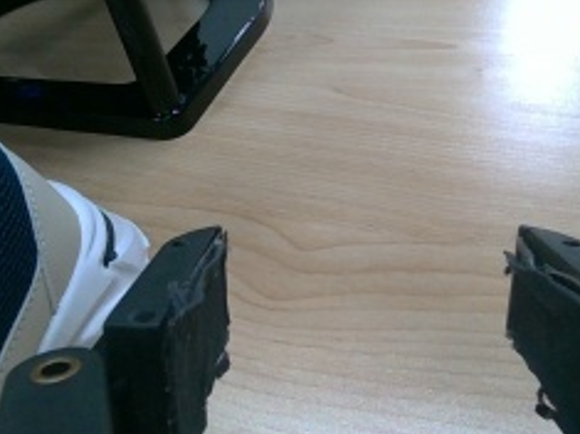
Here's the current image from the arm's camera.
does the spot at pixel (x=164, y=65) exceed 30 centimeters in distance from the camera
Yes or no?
No
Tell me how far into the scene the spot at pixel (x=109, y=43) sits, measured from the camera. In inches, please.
14.4 inches from the camera.
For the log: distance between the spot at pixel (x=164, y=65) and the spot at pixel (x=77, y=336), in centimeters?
My estimate is 14.4 centimeters.
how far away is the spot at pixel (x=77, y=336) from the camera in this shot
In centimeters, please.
It's about 16.6 centimeters away.
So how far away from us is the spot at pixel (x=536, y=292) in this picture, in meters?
I'd say 0.087 meters.
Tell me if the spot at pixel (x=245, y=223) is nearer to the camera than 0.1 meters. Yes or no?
No
